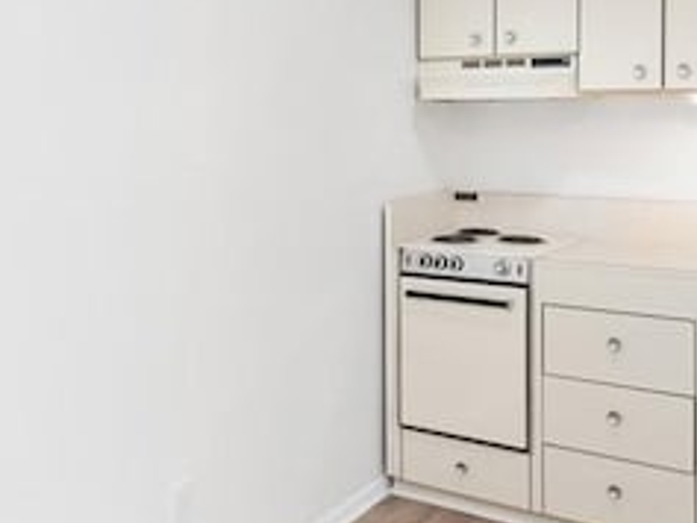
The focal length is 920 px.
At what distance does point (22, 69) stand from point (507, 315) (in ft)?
5.95

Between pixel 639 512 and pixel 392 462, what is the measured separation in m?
0.87

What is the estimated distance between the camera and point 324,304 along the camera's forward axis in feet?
10.0

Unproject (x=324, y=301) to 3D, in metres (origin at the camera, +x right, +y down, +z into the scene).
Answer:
(-0.08, 0.12, 3.06)

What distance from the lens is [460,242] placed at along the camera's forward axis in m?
3.39

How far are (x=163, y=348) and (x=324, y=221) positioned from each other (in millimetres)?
821

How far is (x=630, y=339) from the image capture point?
9.59ft

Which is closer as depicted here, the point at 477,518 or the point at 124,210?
the point at 124,210

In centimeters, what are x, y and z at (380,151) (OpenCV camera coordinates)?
(12, -41, 331)

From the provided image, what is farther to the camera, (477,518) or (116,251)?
(477,518)

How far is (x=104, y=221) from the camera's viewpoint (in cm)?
216

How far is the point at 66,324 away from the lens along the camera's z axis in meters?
2.09

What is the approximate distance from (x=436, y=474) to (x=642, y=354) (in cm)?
87

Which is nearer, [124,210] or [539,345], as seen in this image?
[124,210]

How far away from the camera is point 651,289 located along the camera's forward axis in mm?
2867

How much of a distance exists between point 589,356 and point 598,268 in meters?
0.28

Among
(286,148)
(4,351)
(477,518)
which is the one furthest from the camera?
(477,518)

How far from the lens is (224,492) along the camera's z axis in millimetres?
2687

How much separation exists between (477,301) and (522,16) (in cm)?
102

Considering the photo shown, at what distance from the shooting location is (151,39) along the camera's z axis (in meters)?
2.23

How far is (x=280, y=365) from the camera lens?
113 inches

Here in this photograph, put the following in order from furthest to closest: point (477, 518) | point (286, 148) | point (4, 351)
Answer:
point (477, 518)
point (286, 148)
point (4, 351)

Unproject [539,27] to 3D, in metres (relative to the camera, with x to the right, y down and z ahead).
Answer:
(0.68, -0.83, 3.18)
